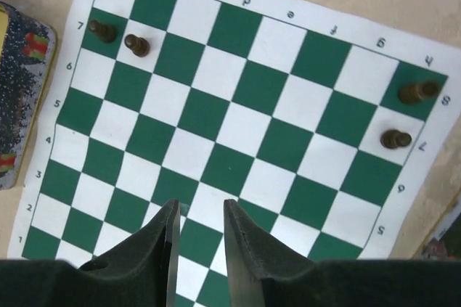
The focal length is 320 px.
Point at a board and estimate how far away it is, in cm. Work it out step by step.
Position in the image: (245, 117)
Endpoints: (41, 111), (403, 219)
Apparent size = sqrt((403 - 41)^2 + (219 - 111)^2) = 378 px
True size ≈ 33.5 cm
Depth = focal length * true size / apparent size = 320 * 33.5 / 378 = 28.4 cm
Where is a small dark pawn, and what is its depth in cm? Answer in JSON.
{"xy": [136, 43], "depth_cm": 25.5}
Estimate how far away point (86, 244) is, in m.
0.312
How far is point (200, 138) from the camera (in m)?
0.277
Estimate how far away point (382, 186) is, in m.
0.254
